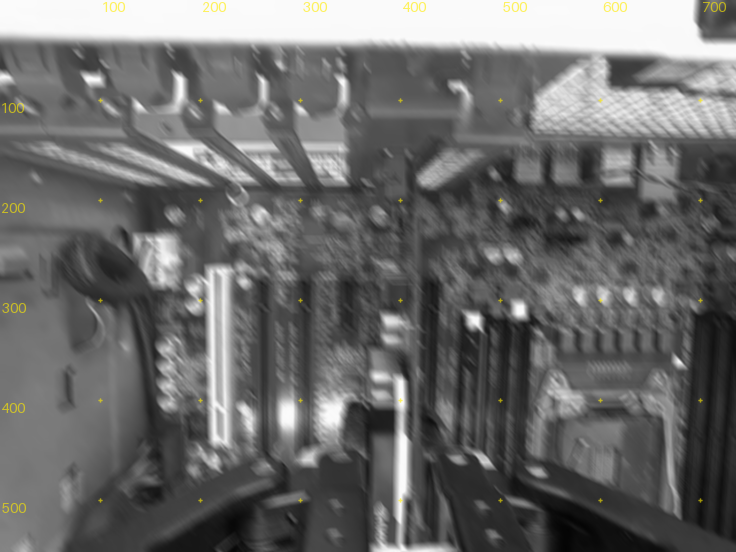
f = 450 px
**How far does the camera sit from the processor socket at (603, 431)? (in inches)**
9.3 inches

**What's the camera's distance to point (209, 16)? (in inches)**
2.9 inches

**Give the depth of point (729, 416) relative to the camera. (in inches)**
9.4 inches

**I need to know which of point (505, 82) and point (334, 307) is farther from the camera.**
point (334, 307)

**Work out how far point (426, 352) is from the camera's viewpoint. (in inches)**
9.0 inches

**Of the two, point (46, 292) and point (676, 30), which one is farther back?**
point (46, 292)

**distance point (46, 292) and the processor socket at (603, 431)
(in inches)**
10.2 inches

